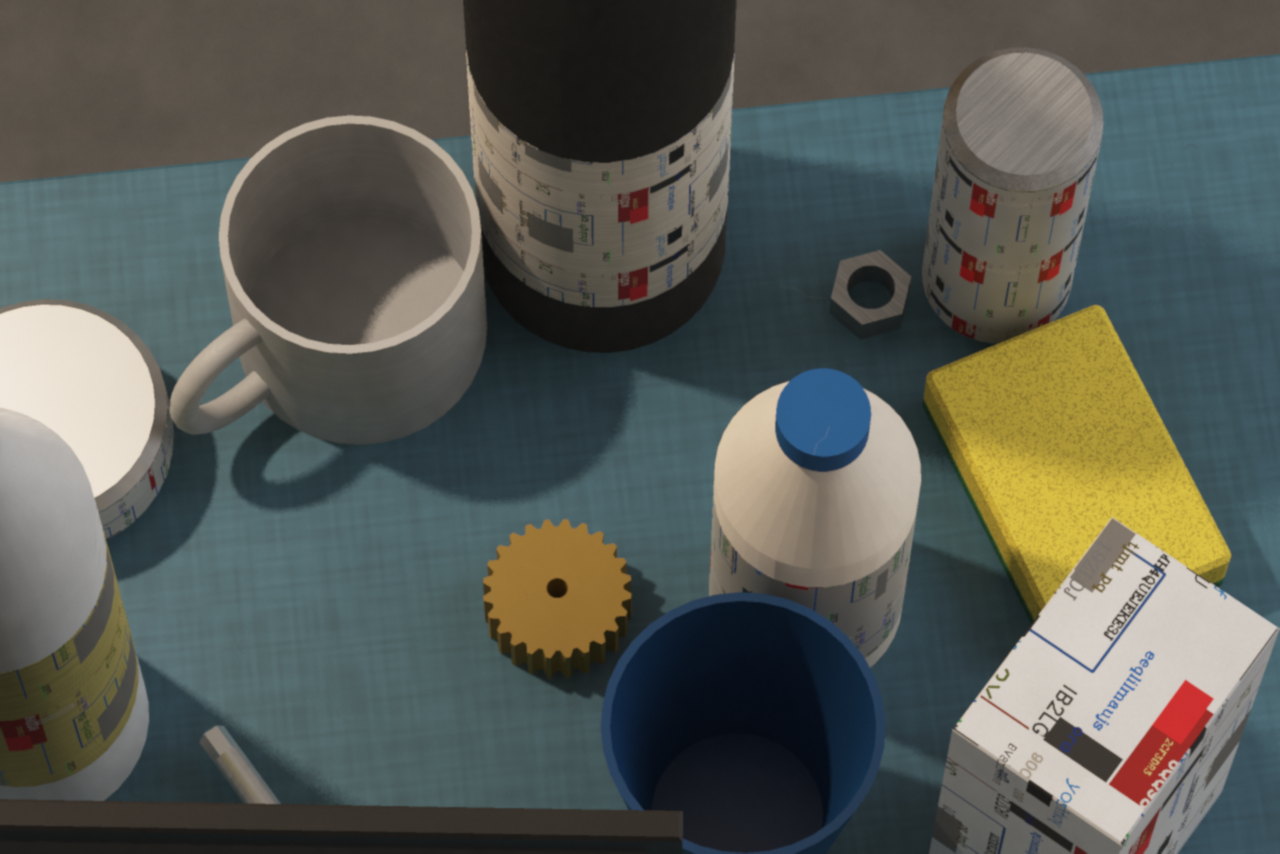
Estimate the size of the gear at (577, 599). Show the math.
Real span ≈ 5.0 cm
Edge pixels: (483, 599), (630, 599)
Apparent span = 630 - 483 = 147 px
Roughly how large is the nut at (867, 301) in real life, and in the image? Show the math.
Real span ≈ 3.2 cm
Edge pixels: (859, 338), (880, 250)
Apparent span = √((880 - 859)² + (338 - 250)²) = 90 px
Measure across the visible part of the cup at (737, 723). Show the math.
Real span ≈ 9.1 cm
Edge pixels: (601, 723), (884, 723)
Apparent span = 884 - 601 = 283 px
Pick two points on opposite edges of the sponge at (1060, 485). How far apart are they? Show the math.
Real span ≈ 7.2 cm
Edge pixels: (982, 525), (1167, 432)
Apparent span = √((1167 - 982)² + (525 - 432)²) = 207 px
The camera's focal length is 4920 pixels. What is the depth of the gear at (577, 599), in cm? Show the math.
Depth = focal length × real span / apparent span = 4920 × 5.0 / 147 = 167.3 cm
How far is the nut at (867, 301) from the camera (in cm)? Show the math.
Depth = focal length × real span / apparent span = 4920 × 3.2 / 90 = 174.9 cm
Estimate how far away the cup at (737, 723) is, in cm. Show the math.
Depth = focal length × real span / apparent span = 4920 × 9.1 / 283 = 158.2 cm
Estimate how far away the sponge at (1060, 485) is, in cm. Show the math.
Depth = focal length × real span / apparent span = 4920 × 7.2 / 207 = 171.1 cm
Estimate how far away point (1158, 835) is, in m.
1.58
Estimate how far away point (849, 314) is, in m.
1.73
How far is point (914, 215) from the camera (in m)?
1.76
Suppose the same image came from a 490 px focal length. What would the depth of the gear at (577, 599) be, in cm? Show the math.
Depth = focal length × real span / apparent span = 490 × 5.0 / 147 = 16.7 cm
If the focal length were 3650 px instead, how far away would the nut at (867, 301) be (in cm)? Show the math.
Depth = focal length × real span / apparent span = 3650 × 3.2 / 90 = 129.8 cm
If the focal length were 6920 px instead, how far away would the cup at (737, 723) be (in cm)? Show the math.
Depth = focal length × real span / apparent span = 6920 × 9.1 / 283 = 222.5 cm
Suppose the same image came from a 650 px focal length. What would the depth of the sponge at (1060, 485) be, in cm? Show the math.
Depth = focal length × real span / apparent span = 650 × 7.2 / 207 = 22.6 cm
